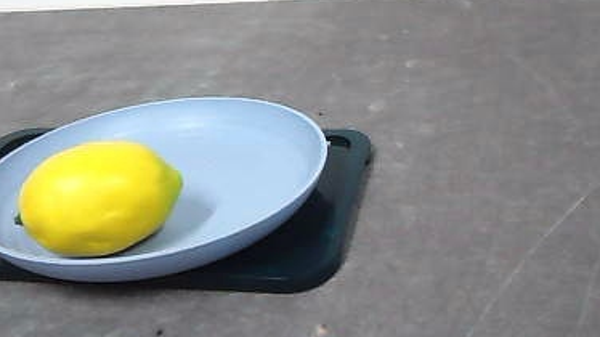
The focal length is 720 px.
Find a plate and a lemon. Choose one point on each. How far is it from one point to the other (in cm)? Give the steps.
Plate: pixel (249, 156), depth ≈ 45.0 cm
Lemon: pixel (95, 198), depth ≈ 34.5 cm
Difference across the image ≈ 7.1 cm
Depth difference = 45.0 - 34.5 = 10.5 cm
Total distance = sqrt(difference across the image^2 + depth difference^2) = sqrt(7.1^2 + 10.5^2) = 12.7 cm
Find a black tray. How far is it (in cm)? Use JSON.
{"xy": [299, 257], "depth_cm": 36.6}
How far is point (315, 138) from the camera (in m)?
0.420
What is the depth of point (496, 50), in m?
0.594
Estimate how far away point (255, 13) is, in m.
0.745
